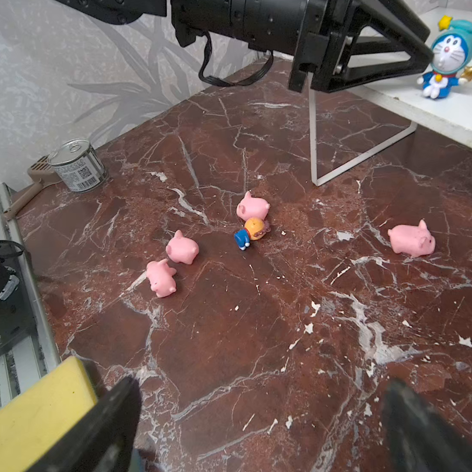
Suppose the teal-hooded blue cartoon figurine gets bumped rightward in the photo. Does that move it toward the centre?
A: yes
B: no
B
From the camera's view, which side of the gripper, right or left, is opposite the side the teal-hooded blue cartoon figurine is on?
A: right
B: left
B
